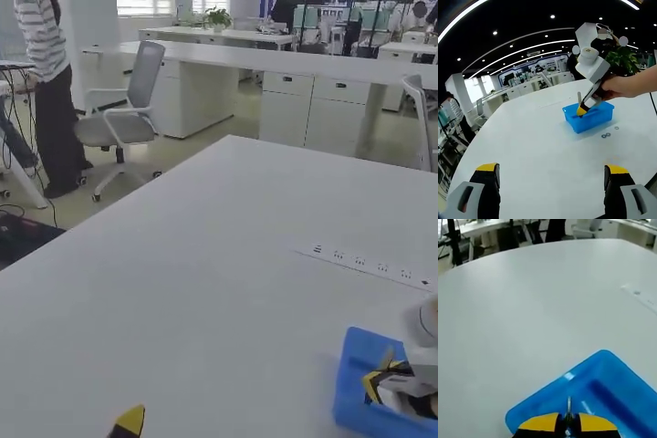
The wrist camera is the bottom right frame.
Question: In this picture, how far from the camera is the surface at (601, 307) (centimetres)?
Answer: Roughly 30.4cm.

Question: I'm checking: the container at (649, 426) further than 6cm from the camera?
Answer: Yes.

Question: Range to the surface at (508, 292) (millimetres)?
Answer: Roughly 348mm.

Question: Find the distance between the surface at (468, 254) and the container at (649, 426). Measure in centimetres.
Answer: Roughly 222.4cm.

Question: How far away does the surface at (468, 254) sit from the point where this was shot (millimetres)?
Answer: Roughly 1731mm.

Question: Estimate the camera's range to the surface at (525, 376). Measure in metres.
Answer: Roughly 0.201m.

